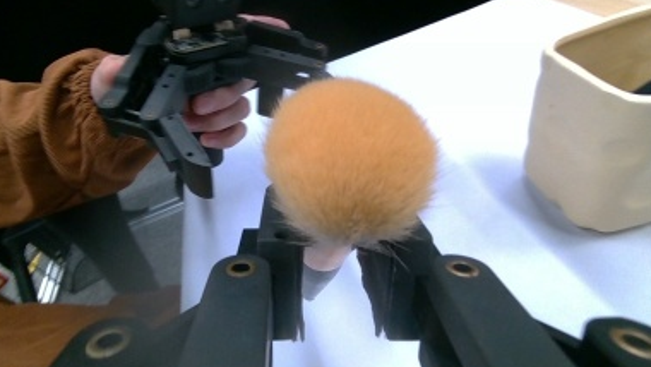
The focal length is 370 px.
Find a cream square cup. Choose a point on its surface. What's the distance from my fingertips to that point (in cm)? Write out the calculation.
Where the fingertips would meet: pixel (325, 208), depth ≈ 11.2 cm
Cream square cup: pixel (591, 150), depth ≈ 20.6 cm
Forward = object depth - fingertip depth = 20.6 - 11.2 = 9.4 cm
Right of the fingertips ≈ 15.6 cm
Down from the fingertips ≈ -2.7 cm
Straight-line distance = sqrt(forward^2 + right^2 + down^2) = sqrt(9.4^2 + 15.6^2 + (-2.7)^2) = 18.4 cm
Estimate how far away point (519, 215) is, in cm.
27.0
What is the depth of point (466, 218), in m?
0.280
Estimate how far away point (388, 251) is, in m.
0.078
